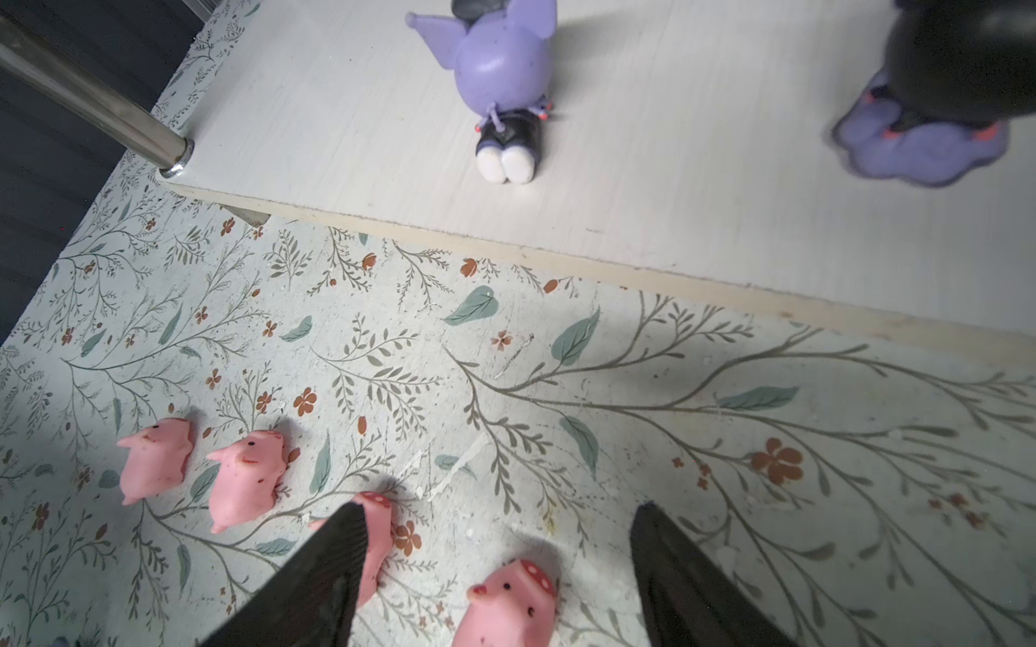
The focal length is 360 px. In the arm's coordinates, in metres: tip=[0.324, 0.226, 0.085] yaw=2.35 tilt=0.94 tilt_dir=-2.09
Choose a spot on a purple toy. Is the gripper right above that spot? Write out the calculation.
Purple toy: pixel (926, 153)
Going straight down, the gripper lands at: (554, 509)
Gap right in the picture ≈ 0.113 m
Gap up in the picture ≈ 0.076 m
Picture right, in the arm's axes = (cos(yaw), sin(yaw)) = (cos(2.35), sin(2.35)) = (-0.703, 0.711)
Picture up, in the arm's axes = (-sin(yaw), cos(yaw)) = (-0.711, -0.703)
Move = gap right × picture right + gap up × picture up = 0.113 × (-0.703, 0.711) + 0.076 × (-0.711, -0.703) = (-0.133, 0.027) m
New position = tip + move = (0.324, 0.226) + (-0.133, 0.027) = (0.191, 0.253) m
Distance to move = √((-0.133)² + 0.027²) = 0.136 m
Lined up (within 0.02 m)? 0.136 ≥ 0.02, so no
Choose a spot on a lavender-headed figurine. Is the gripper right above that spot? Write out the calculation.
Lavender-headed figurine: pixel (491, 43)
Going straight down, the gripper lands at: (554, 509)
Gap right in the picture ≈ 0.010 m, after correcting for the viewing angle (in raw pixels, the point is left of the landing spot)
Gap up in the picture ≈ 0.134 m
Picture right, in the arm's axes = (cos(yaw), sin(yaw)) = (cos(2.35), sin(2.35)) = (-0.703, 0.711)
Picture up, in the arm's axes = (-sin(yaw), cos(yaw)) = (-0.711, -0.703)
Move = gap right × picture right + gap up × picture up = 0.010 × (-0.703, 0.711) + 0.134 × (-0.711, -0.703) = (-0.102, -0.087) m
New position = tip + move = (0.324, 0.226) + (-0.102, -0.087) = (0.222, 0.139) m
Distance to move = √((-0.102)² + (-0.087)²) = 0.134 m
Lined up (within 0.02 m)? 0.134 ≥ 0.02, so no
